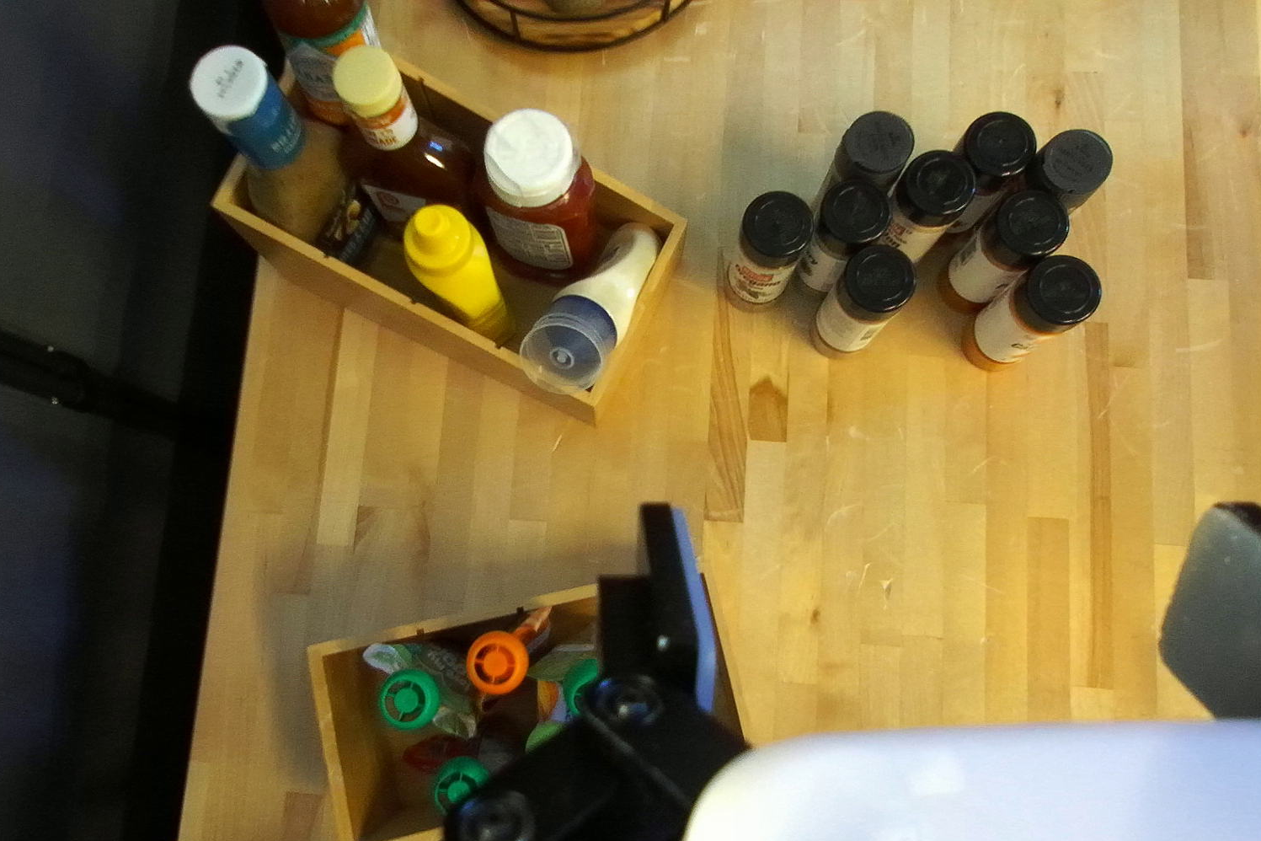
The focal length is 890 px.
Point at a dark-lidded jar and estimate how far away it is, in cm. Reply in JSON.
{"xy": [1021, 235], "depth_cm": 54.4}
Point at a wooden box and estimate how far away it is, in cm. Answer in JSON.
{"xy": [376, 289], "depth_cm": 57.2}
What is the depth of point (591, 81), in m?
0.693
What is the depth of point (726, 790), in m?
0.078
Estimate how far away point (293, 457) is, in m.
0.662
